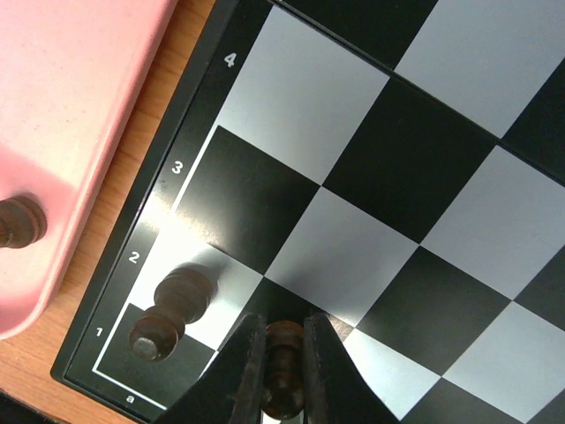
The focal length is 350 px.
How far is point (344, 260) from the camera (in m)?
0.10
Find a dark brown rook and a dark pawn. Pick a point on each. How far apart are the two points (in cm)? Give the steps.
Dark brown rook: pixel (22, 216), depth ≈ 11.1 cm
Dark pawn: pixel (183, 295), depth ≈ 9.4 cm
Gap in the image plane ≈ 6.1 cm
Depth gap = 11.1 − 9.4 = 1.7 cm
Total distance = √(gap in the image plane² + depth gap²) = √(6.1² + 1.7²) = 6.3 cm
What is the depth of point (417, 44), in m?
0.08
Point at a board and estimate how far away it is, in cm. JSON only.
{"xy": [354, 162], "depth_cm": 9.0}
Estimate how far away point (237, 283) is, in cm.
10.3
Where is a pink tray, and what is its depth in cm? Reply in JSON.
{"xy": [75, 57], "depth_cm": 10.2}
